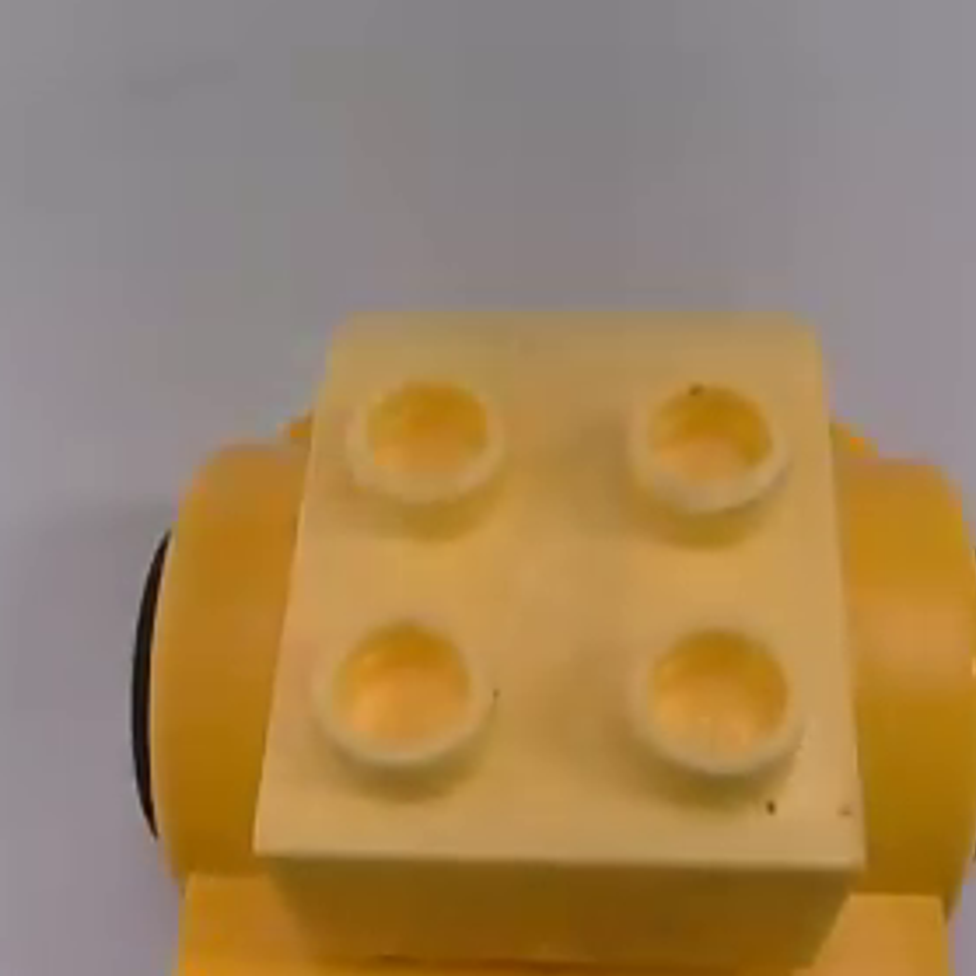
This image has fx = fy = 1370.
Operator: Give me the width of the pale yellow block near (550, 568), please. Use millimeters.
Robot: I'd put it at 32 millimeters.
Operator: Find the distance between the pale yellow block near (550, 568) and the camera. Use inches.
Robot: About 3.2 inches from the camera.
